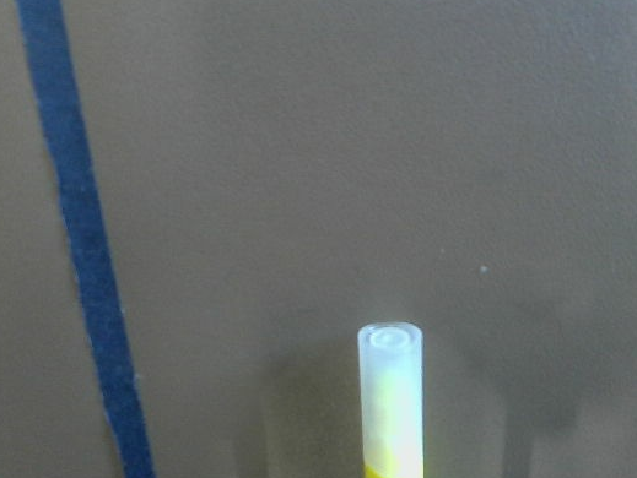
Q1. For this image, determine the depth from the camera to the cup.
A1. I can't find the cup in this picture.

